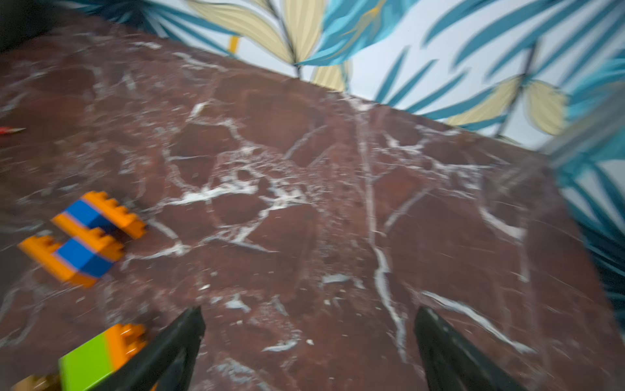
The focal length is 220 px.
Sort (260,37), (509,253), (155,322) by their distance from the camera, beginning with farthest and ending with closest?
(260,37) → (509,253) → (155,322)

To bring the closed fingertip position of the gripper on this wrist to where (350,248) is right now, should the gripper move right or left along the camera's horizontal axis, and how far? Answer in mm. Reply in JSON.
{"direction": "right", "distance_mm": 55}

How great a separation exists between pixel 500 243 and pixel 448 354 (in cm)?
33.6

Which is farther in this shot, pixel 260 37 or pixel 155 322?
pixel 260 37

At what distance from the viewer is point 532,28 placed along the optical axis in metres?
0.333

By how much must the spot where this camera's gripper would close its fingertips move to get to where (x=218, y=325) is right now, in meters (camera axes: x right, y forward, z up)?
(-0.091, 0.128, -0.076)

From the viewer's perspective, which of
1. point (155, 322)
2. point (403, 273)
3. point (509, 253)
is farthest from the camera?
point (509, 253)

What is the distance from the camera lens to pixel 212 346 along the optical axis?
0.704 feet

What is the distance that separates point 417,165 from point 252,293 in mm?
316

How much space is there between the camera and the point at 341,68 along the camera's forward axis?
44.4cm

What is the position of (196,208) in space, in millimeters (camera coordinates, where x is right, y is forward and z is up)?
(-143, 284, -20)

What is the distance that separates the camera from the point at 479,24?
345mm

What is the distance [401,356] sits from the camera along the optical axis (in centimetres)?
23.0

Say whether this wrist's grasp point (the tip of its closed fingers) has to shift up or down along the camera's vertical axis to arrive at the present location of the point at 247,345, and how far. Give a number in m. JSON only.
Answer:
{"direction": "down", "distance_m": 0.092}

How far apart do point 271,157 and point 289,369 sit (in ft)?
0.822

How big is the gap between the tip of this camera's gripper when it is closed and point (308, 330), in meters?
0.161

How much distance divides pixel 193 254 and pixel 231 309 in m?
0.074

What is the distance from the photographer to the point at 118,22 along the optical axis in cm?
48.7

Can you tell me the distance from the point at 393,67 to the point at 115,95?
1.621 ft

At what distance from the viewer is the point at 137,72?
40.3 centimetres

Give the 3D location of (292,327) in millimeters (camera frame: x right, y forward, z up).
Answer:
(-15, 232, -133)

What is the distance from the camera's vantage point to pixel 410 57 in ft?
1.312

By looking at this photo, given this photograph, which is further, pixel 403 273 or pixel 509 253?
pixel 509 253

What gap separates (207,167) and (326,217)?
0.603 ft

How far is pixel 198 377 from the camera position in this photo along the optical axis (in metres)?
0.202

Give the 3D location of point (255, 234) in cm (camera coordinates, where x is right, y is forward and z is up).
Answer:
(-6.5, 27.7, -5.0)

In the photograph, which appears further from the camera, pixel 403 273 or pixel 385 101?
pixel 385 101
